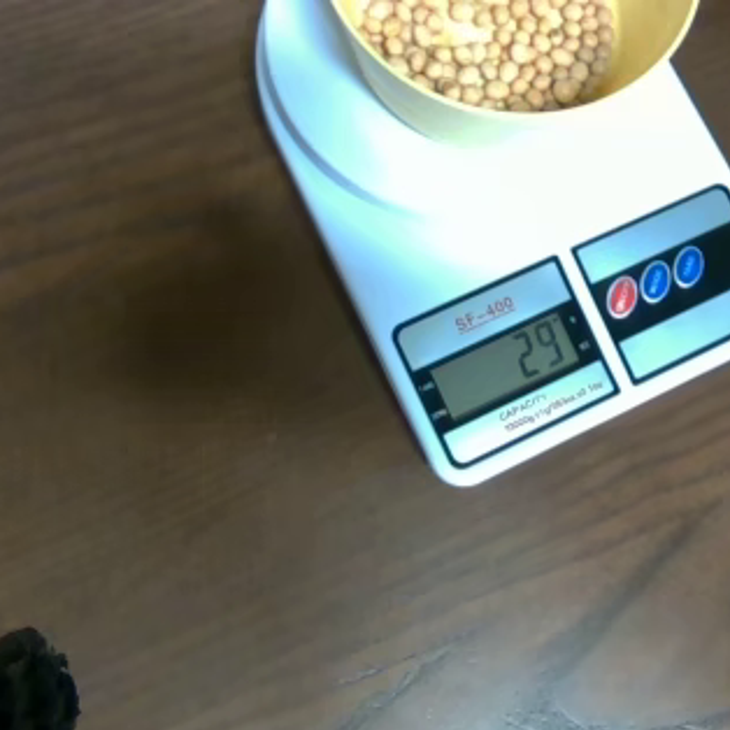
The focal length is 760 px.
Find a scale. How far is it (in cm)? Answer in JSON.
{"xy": [552, 256], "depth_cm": 27.5}
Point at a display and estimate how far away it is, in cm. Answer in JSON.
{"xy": [514, 361], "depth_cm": 27.1}
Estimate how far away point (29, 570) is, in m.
0.263
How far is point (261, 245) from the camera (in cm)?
29.0
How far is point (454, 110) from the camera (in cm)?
21.7
